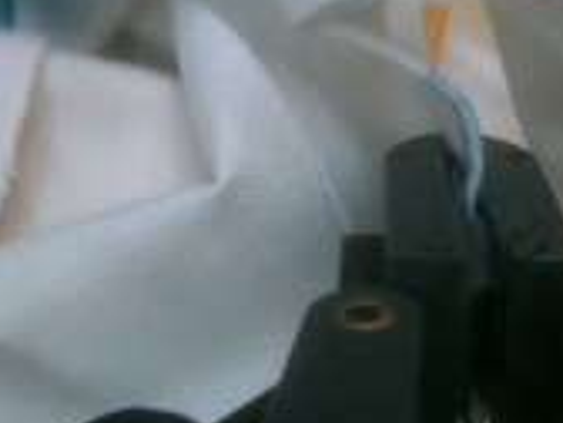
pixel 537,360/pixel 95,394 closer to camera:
pixel 537,360
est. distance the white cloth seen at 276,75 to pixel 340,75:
0.5 inches
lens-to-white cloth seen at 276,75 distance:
4.6 inches
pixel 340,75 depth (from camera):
4.3 inches
